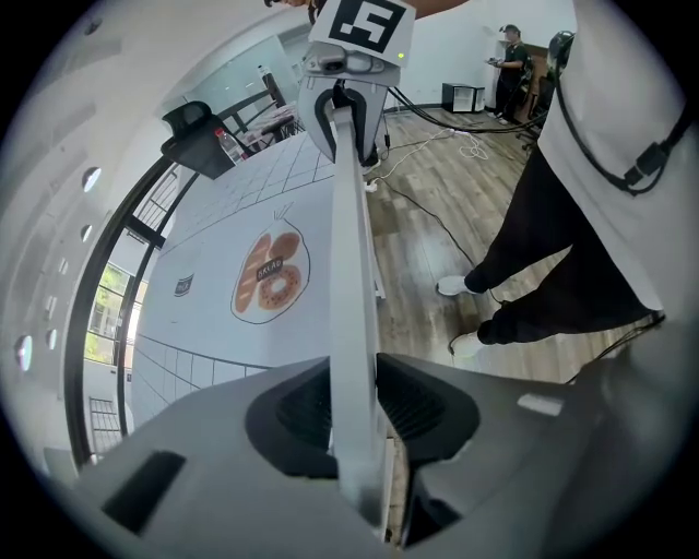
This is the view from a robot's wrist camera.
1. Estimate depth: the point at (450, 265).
0.907 m
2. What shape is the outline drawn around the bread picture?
It is a rounded, roughly oval outline that narrows at the top.
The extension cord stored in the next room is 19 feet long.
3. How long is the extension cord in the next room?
19 feet
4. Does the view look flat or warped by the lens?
Warped, like a fisheye view
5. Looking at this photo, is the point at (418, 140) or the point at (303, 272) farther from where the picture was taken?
The point at (418, 140)
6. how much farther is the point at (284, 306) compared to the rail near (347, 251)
0.075 m
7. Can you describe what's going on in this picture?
A gripper device is held beside a white surface with a bread illustration on it, in a room with a wood-look floor where people are standing.
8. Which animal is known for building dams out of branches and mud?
The beaver
